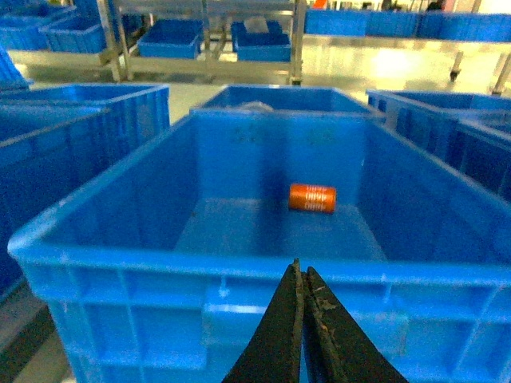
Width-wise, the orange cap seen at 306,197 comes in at 4.3 cm.
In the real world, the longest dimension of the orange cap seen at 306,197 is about 7.5 cm.
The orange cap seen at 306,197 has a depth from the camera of 53.8 cm.
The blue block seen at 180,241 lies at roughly 46.7 cm from the camera.
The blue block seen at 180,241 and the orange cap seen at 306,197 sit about 21.6 cm from each other.
